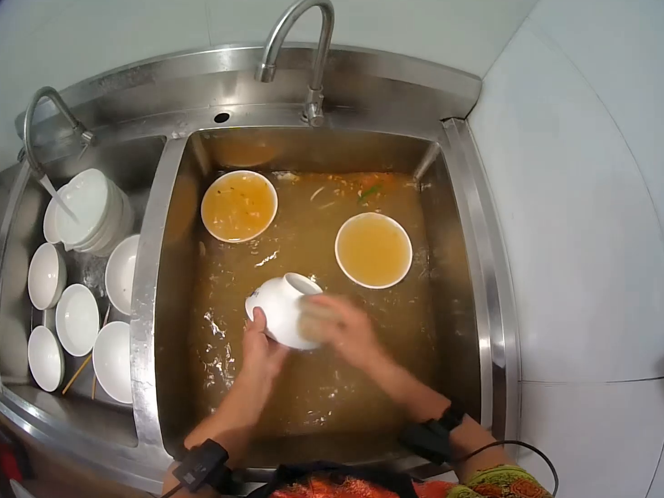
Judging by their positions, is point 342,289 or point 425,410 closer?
point 425,410

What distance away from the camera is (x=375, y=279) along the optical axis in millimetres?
558

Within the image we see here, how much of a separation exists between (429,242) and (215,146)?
0.51 metres

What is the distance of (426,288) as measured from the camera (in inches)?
21.71

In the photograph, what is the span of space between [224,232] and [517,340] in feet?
1.98

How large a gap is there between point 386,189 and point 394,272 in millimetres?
197

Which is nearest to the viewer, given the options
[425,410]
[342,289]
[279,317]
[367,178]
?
[425,410]

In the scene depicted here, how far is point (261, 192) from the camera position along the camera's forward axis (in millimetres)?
582

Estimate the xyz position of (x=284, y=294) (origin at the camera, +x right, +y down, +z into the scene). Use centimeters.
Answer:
(-8.4, 8.0, 48.7)

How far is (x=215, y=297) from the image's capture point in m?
0.51

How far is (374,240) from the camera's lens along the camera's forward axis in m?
0.56

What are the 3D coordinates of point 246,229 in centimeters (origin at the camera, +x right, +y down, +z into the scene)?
(-17.9, -4.1, 56.7)

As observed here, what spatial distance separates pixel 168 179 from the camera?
0.41 metres

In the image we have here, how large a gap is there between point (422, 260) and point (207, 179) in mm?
514

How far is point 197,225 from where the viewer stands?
0.55m

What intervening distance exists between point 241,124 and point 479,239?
0.49 metres

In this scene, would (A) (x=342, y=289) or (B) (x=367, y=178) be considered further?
(B) (x=367, y=178)

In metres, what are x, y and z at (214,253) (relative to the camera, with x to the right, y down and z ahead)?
(-0.246, 0.009, 0.544)

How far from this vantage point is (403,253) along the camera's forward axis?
57.1 centimetres

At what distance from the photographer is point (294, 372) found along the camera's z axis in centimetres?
49.6

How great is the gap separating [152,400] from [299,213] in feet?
1.53

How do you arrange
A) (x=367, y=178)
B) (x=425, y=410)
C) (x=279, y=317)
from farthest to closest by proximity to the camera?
(x=367, y=178)
(x=279, y=317)
(x=425, y=410)

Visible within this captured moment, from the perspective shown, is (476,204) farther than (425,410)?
Yes
